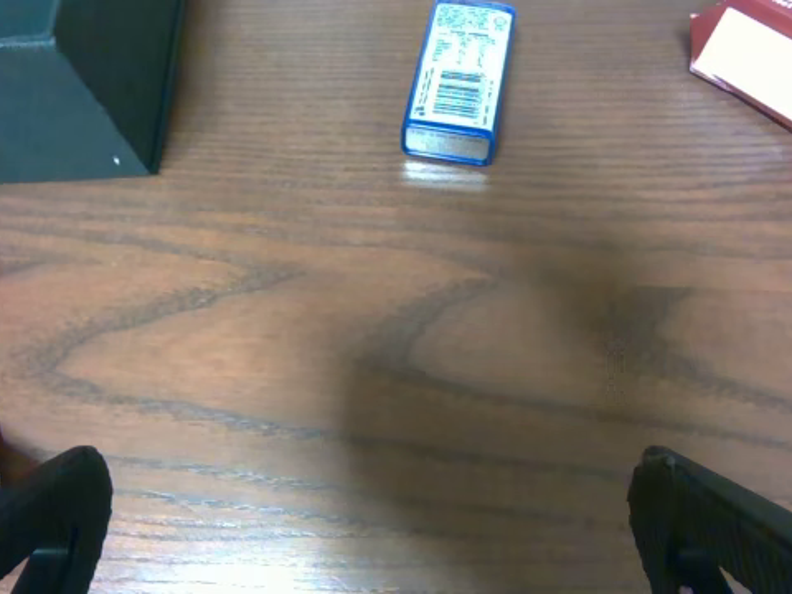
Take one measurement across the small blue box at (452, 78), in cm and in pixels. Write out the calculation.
Real span ≈ 3.7 cm
Edge pixels: (416, 73), (502, 87)
Apparent span = √((502 - 416)² + (87 - 73)²) = 87 px
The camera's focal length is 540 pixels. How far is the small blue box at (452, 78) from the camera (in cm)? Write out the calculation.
Depth = focal length · real span / apparent span = 540 · 3.7 / 87 = 23.0 cm
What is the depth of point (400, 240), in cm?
22.7
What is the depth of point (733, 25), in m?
0.226
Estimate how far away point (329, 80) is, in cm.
26.2
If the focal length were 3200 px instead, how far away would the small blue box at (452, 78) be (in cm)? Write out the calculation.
Depth = focal length · real span / apparent span = 3200 · 3.7 / 87 = 136.1 cm
